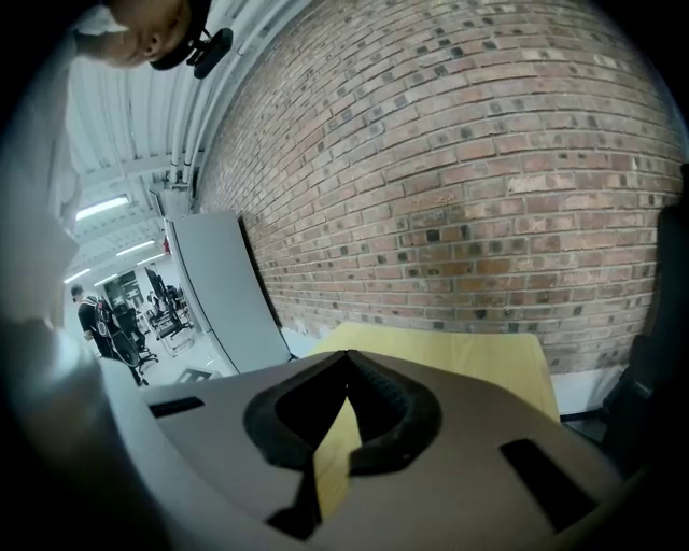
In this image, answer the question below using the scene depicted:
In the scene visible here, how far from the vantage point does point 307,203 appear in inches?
29.81

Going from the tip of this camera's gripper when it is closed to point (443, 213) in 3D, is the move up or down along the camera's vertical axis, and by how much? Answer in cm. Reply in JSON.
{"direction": "up", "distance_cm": 23.0}

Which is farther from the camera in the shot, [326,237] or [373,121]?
[326,237]

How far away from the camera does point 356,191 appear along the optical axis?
0.59 meters

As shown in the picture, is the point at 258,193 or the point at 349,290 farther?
the point at 258,193

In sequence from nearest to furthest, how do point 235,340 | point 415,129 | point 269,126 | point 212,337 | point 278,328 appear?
1. point 415,129
2. point 269,126
3. point 212,337
4. point 235,340
5. point 278,328

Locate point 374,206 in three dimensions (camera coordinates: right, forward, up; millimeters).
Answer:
(106, 578, 238)

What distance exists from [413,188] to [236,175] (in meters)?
1.40

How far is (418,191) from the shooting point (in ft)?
1.54

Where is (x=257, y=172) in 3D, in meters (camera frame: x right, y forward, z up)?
(-0.586, 0.911, 0.649)

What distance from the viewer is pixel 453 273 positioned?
1.616 ft

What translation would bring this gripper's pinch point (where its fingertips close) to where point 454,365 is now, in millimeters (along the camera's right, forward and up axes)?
(244, 177, -155)

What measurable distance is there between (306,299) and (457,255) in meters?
0.89

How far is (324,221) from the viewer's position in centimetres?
73.5

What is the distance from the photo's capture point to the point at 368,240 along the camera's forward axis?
2.105 ft

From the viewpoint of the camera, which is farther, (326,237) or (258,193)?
(258,193)

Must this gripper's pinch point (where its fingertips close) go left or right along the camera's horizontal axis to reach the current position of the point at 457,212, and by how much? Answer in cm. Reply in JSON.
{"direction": "right", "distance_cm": 34.8}

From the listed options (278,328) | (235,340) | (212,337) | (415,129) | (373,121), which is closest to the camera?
(415,129)

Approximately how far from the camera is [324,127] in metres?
0.56

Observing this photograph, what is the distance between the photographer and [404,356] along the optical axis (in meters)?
0.36

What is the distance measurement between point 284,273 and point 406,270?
0.83 m

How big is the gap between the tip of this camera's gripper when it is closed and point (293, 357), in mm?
1705

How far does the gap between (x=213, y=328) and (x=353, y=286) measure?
1089 millimetres

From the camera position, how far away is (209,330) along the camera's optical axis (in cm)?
93.7

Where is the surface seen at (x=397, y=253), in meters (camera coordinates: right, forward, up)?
(0.195, 0.590, 0.062)

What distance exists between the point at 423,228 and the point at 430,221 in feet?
0.11

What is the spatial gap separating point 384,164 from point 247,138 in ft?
3.58
